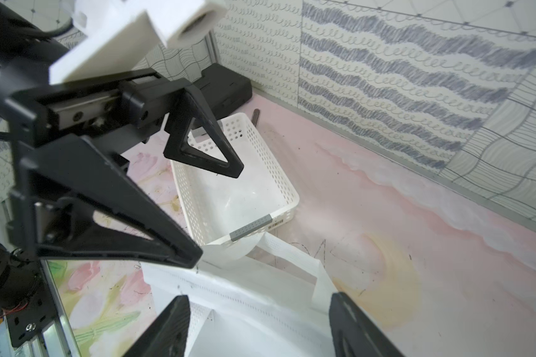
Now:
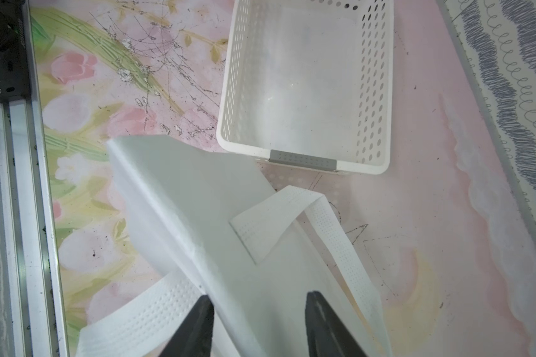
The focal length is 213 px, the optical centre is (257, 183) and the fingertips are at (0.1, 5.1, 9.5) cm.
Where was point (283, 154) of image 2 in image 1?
[238, 231]
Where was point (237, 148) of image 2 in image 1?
[208, 245]
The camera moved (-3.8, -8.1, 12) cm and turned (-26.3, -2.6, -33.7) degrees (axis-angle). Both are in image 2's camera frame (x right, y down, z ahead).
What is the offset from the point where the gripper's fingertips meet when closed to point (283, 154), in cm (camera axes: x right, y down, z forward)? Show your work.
Match in image 1: (238, 231)
Lens distortion: small, but non-square pixels can throw off triangulation
Depth: about 25.0 cm
Right of the camera: about 3.1 cm
Down from the camera: about -3.1 cm
From the fingertips = (right, down, depth) - fingertips = (3.1, -3.1, 25.0) - (0.1, 5.1, 9.5) = (3.0, -8.2, 15.5) cm
Would closing now pinch that exact spot? no
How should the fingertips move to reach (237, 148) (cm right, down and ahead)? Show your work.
Match in image 1: (208, 245)
Lens distortion: small, but non-square pixels can throw off triangulation
Depth: about 24.5 cm
Right of the camera: about -2.3 cm
Down from the camera: about -3.7 cm
From the fingertips = (right, down, depth) - fingertips = (-2.3, -3.7, 24.5) - (0.1, 5.1, 9.5) = (-2.4, -8.8, 15.0) cm
Would closing now pinch that exact spot? no
